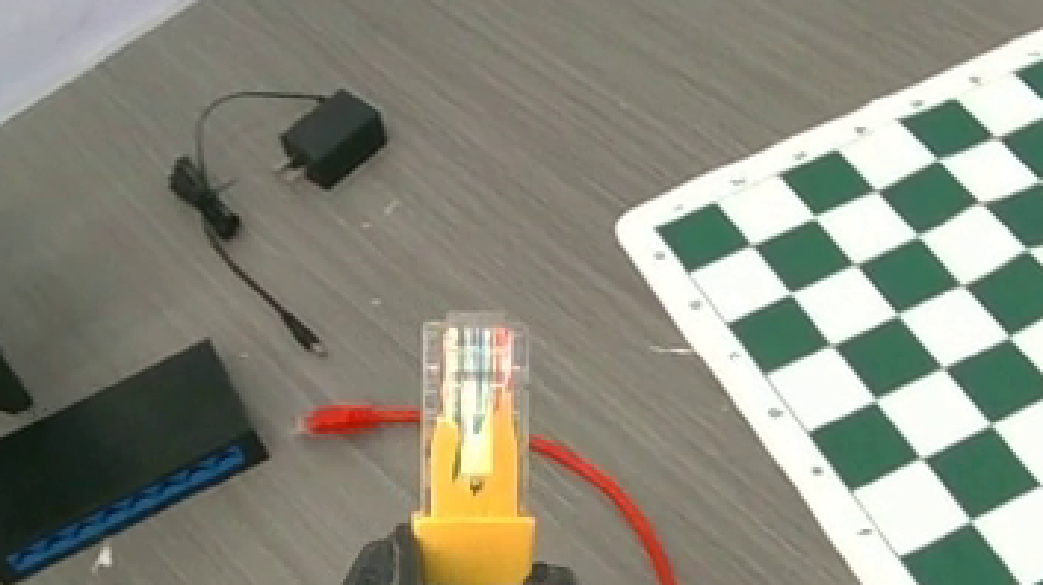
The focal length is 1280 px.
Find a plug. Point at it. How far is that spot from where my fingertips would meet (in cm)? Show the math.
Where the fingertips would meet: at (477, 583), depth ≈ 14.9 cm
Plug: at (335, 137), depth ≈ 71.2 cm
Forward = object depth - fingertip depth = 71.2 - 14.9 = 56.3 cm
Right of the fingertips ≈ -9.1 cm
Down from the fingertips ≈ -18.5 cm
Distance = sqrt(forward^2 + right^2 + down^2) = sqrt(56.3^2 + (-9.1)^2 + (-18.5)^2) = 60.0 cm
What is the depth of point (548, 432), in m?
0.615
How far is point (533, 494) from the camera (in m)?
0.597
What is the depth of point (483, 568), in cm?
13.4
